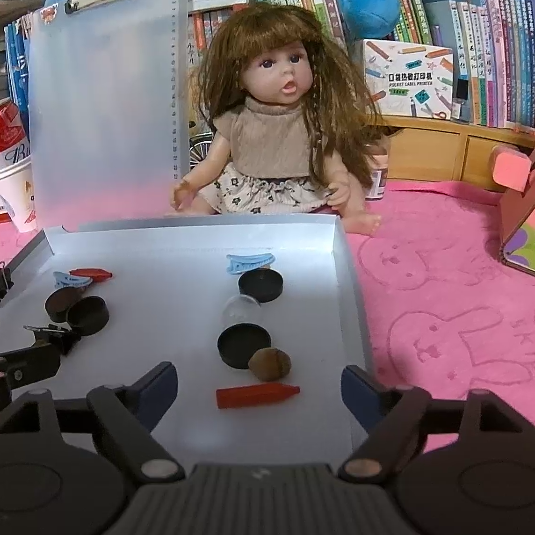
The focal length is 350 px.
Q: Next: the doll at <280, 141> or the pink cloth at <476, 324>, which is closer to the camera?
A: pink cloth
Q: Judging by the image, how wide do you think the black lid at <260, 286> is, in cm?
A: 3.4
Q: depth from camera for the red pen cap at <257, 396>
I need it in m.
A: 0.184
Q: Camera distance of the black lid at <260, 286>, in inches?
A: 10.2
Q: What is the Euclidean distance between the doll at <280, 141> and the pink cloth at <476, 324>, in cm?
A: 24.6
